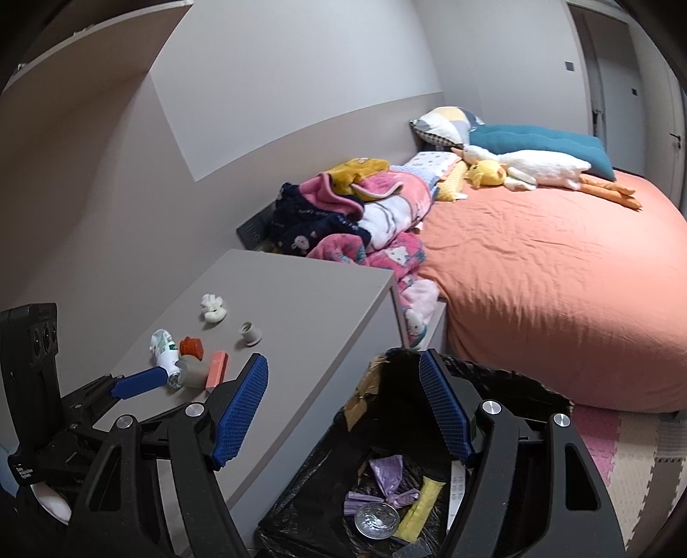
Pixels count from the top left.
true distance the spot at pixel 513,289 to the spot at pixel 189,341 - 80.4 centimeters.
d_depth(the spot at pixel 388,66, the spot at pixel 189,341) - 77.1 centimeters.
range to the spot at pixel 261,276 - 52.0 centimeters.
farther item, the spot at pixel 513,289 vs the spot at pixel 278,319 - The spot at pixel 513,289.
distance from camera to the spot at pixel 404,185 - 87.0 centimeters.
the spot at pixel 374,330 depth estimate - 38.9 centimeters.
